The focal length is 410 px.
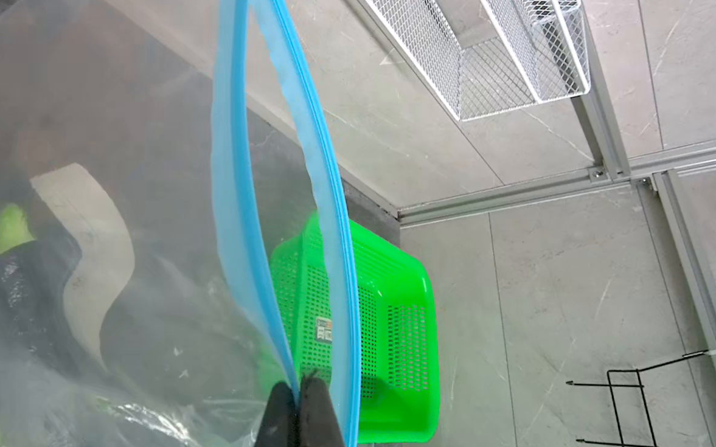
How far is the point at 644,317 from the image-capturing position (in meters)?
0.752

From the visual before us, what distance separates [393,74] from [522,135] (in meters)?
0.273

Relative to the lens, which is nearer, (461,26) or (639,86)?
(461,26)

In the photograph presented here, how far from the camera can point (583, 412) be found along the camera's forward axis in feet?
2.486

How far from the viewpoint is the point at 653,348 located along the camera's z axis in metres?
0.736

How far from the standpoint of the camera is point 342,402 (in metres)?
0.125

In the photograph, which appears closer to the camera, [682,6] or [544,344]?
[682,6]

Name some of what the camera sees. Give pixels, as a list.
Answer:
- zip-top bag [33,132]

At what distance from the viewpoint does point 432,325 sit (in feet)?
2.558

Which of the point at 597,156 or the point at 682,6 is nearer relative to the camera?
the point at 682,6

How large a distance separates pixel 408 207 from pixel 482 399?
39.2cm

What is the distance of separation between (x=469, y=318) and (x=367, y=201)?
303 millimetres

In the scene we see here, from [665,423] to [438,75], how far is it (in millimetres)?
606

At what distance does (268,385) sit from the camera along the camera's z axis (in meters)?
0.254

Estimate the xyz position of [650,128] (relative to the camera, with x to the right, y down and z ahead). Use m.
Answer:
(0.450, -0.145, 0.703)

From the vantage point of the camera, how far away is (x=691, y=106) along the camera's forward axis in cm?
65.5

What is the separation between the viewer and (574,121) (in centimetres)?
69.9

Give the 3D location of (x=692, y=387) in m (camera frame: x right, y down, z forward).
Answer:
(0.476, 0.218, 0.700)
